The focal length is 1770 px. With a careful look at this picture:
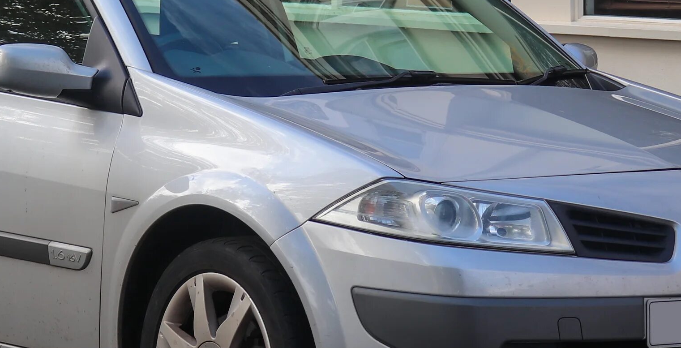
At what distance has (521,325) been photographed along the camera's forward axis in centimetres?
415

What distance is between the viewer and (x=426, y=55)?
5283mm

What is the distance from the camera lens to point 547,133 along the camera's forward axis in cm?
464

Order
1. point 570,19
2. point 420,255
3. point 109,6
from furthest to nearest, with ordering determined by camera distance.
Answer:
point 570,19 > point 109,6 > point 420,255

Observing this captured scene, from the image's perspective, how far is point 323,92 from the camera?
4857 mm

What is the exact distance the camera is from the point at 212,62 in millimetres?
4910

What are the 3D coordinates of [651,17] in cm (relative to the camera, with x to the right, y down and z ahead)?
(177, -89, 1016)

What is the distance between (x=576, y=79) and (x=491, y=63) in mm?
271

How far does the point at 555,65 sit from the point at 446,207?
1478mm

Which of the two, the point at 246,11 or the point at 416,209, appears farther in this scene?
the point at 246,11

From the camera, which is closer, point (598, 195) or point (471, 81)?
point (598, 195)

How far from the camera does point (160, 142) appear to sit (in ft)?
15.5

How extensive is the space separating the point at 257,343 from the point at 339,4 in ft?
4.29

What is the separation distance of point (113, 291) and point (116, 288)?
0.06 ft

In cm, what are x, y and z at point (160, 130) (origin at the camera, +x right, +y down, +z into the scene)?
(-48, -12, 473)

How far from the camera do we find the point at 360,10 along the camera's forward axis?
5404mm

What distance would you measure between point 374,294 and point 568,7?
645 centimetres

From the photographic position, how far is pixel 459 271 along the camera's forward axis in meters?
4.14

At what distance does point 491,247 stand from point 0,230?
1.56 meters

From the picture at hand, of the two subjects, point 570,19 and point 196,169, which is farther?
point 570,19

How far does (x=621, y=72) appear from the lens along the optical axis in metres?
10.2

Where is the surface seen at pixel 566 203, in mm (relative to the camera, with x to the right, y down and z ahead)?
(541, 71, 4260)

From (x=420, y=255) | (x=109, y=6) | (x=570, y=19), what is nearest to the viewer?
(x=420, y=255)
